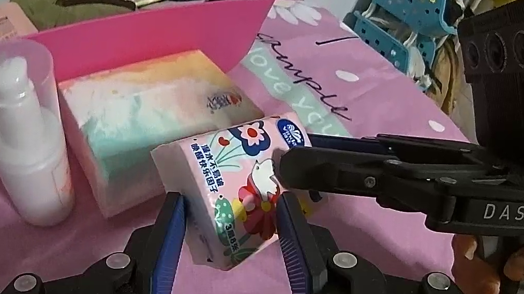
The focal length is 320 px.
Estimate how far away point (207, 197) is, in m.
0.11
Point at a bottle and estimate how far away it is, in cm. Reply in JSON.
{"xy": [29, 137], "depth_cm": 12.8}
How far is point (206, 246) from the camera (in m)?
0.12
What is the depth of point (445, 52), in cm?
98.5
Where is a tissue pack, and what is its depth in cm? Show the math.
Position in the image: (239, 195)
Edge pixels: (225, 128), (260, 250)
Apparent size = √((260 - 225)² + (250 - 128)²) = 127 px
Physical size ≈ 5.2 cm
Distance = focal length · physical size / apparent size = 320 · 5.2 / 127 = 13.1 cm
